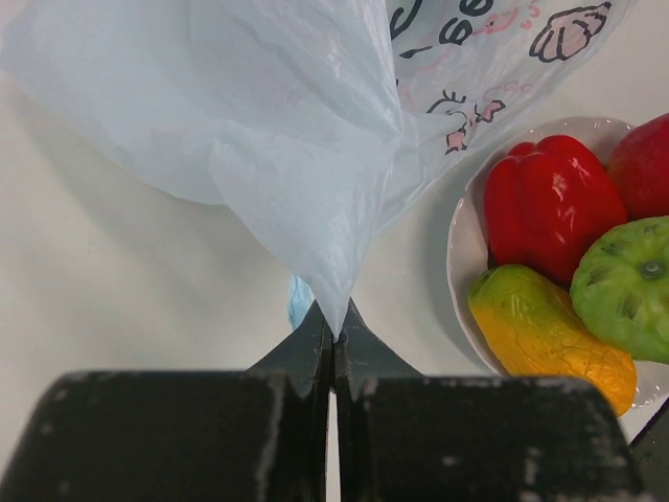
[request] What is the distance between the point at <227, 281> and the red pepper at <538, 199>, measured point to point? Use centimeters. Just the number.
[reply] 21.7
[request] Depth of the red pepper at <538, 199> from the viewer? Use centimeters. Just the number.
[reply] 23.7
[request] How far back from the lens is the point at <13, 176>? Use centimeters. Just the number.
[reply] 29.7
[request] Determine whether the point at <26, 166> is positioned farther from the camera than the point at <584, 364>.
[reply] Yes
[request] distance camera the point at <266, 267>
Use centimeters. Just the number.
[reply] 30.6
